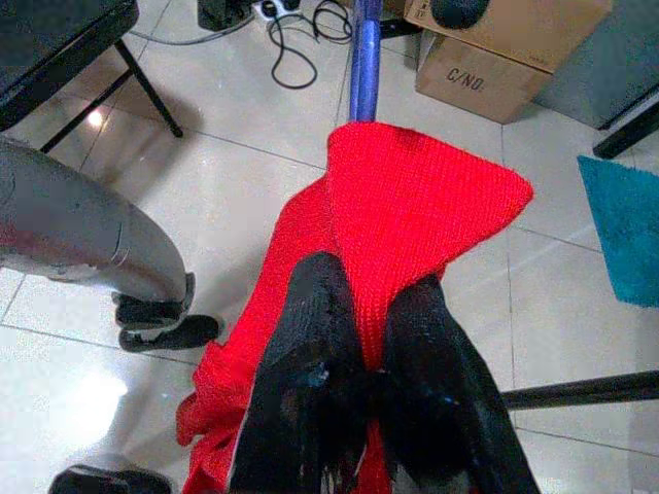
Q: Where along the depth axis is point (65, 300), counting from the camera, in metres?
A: 0.765
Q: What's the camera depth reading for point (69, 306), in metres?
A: 0.762
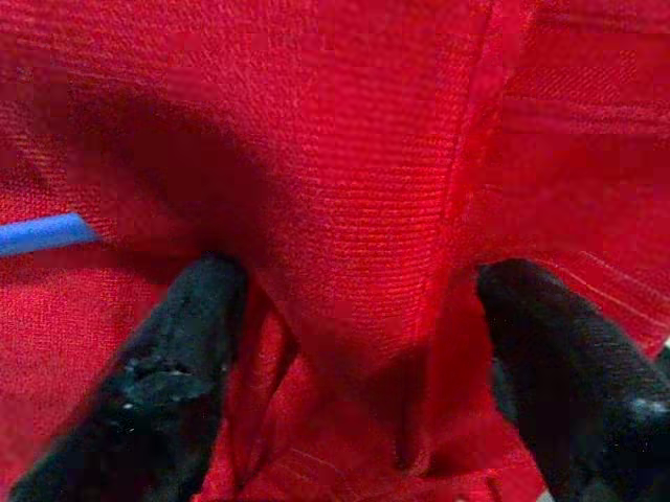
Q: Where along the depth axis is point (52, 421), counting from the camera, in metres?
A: 0.112
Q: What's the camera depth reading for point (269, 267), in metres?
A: 0.084
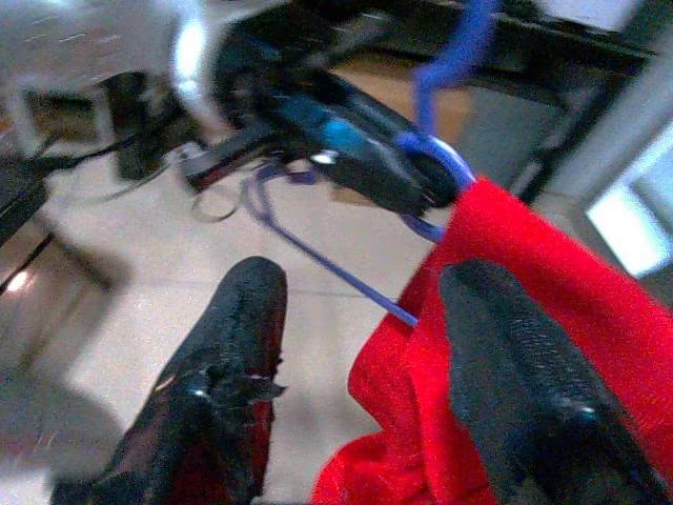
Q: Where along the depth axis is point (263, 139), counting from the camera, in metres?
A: 0.165
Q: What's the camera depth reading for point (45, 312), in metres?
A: 0.922
